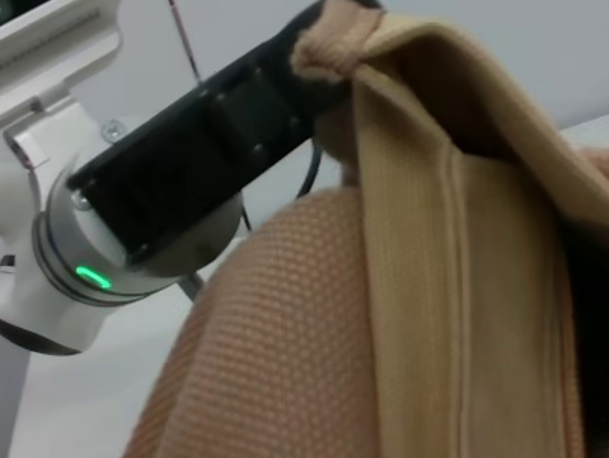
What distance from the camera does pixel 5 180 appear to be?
462 millimetres

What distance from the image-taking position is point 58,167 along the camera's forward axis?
34.6cm

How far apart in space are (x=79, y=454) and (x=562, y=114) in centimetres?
54.7

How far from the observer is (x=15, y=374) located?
2.837ft

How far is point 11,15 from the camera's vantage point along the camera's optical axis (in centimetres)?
32.4

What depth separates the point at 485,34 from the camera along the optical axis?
0.837 meters

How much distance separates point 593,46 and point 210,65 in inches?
14.30

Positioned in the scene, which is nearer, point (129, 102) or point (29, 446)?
point (29, 446)

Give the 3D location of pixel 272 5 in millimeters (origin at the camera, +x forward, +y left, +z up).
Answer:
(795, 28, 195)

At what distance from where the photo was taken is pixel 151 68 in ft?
2.612

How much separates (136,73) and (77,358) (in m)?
0.248

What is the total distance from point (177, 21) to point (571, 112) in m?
0.386

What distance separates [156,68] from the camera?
0.797 metres

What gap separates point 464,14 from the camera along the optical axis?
0.826 meters

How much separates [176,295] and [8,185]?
308 mm

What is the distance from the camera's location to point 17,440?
624 millimetres

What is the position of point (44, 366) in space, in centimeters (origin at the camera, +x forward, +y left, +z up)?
(71.2, 19.4, -10.3)

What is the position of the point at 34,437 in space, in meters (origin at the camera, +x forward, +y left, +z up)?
(0.622, 0.175, -0.136)

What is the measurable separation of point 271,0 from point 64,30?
1.558ft
